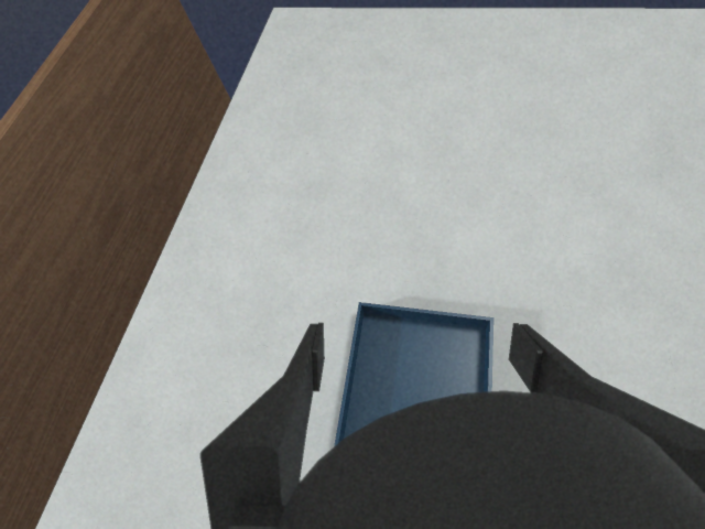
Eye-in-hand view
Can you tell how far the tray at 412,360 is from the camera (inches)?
Looks like 15.2in.
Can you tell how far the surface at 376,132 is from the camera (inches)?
Looks like 20.5in.
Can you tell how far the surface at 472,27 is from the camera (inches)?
Looks like 22.8in.
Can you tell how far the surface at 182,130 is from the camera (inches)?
Looks like 30.0in.
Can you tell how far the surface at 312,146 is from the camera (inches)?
Looks like 20.7in.
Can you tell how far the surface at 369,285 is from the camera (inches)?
Looks like 16.9in.
